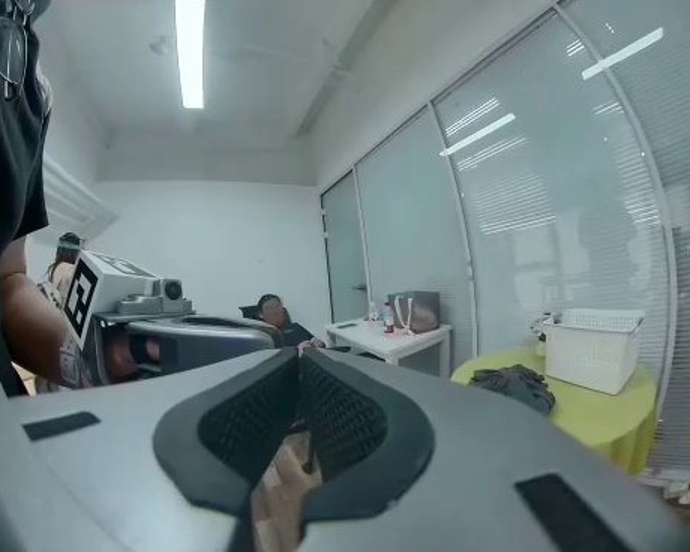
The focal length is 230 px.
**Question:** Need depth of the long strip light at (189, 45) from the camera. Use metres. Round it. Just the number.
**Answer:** 0.80

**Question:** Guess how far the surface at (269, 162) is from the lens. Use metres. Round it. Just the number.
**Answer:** 2.81

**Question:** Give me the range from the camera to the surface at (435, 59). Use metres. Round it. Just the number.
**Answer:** 1.23

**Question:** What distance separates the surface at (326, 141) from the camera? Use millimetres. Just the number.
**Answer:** 2736

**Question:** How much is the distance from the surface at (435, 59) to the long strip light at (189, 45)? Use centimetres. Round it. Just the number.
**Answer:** 181

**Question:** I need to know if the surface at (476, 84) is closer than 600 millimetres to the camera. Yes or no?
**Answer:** no

